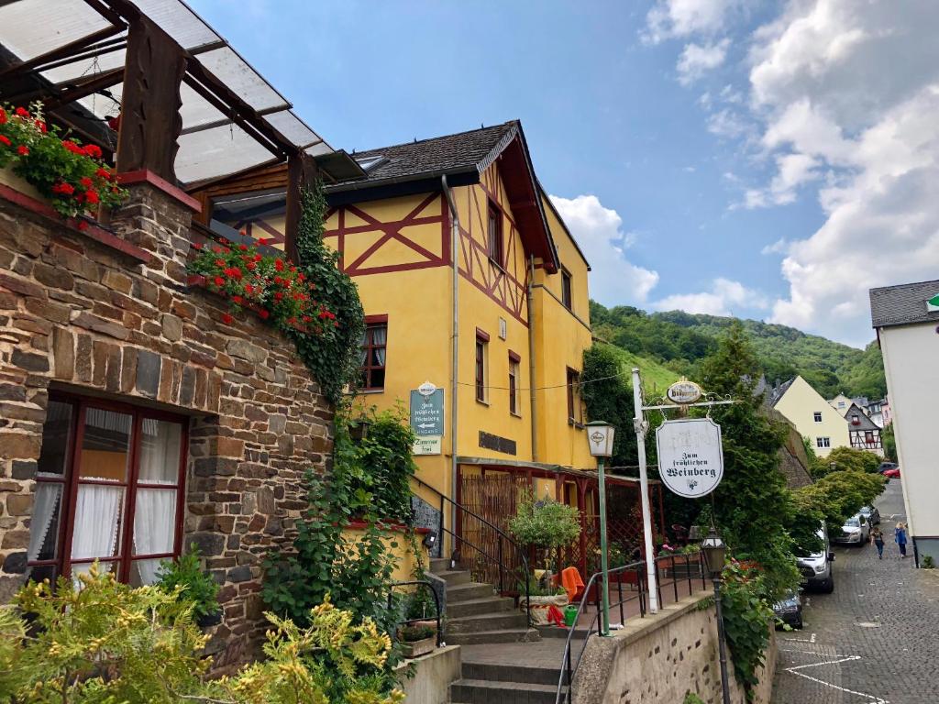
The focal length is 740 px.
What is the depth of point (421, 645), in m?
7.344
